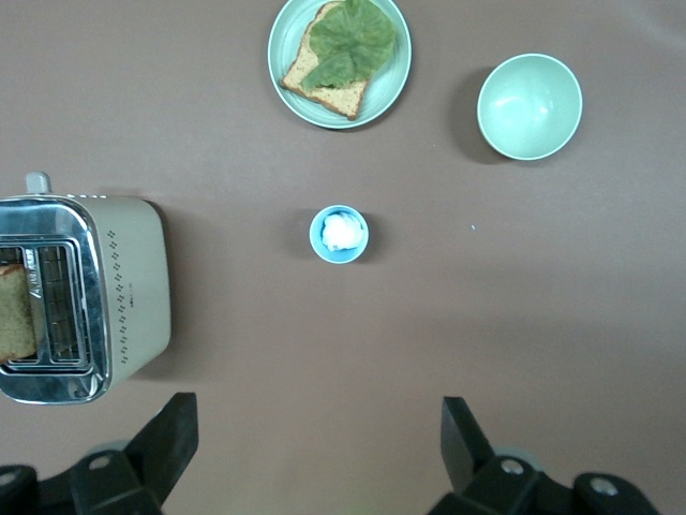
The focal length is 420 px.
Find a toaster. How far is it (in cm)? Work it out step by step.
Pixel: (89, 251)
Edges: (85, 195), (85, 401)
Span in the image = 401 − 195 = 206 px
True span ≈ 25.0 cm
Depth = focal length × true span ÷ span in the image = 420 × 25.0 ÷ 206 = 51.0 cm
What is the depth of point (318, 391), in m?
0.662
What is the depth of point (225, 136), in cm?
61.5
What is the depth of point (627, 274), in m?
0.611
